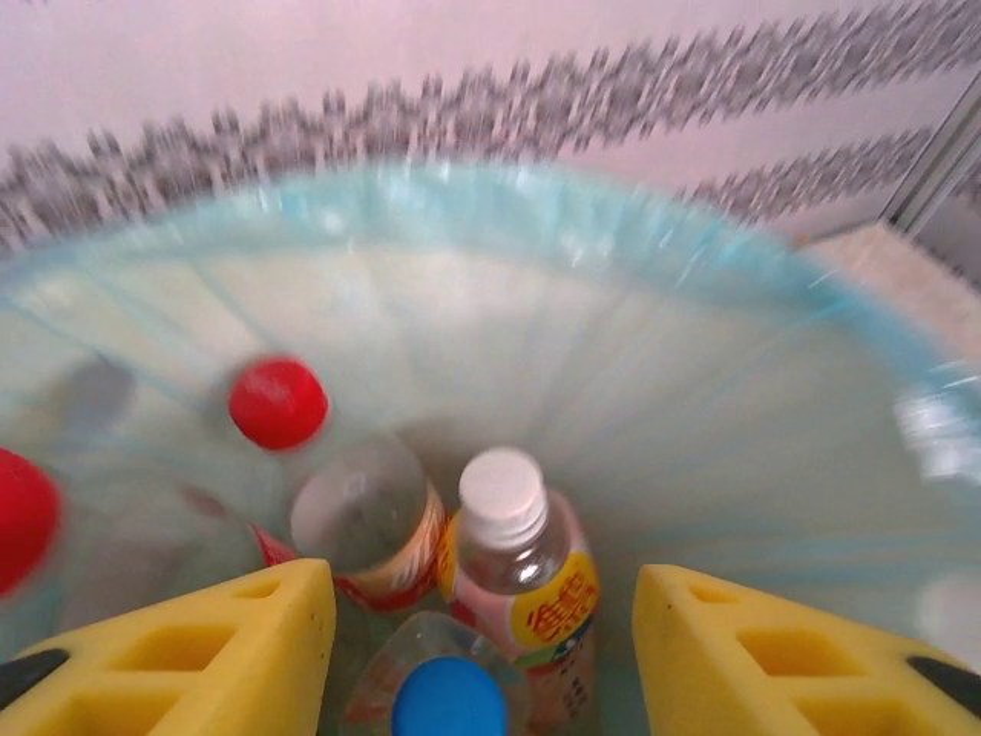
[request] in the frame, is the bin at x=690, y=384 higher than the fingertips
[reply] yes
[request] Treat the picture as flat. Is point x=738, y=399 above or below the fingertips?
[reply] above
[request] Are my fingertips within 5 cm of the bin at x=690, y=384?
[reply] no
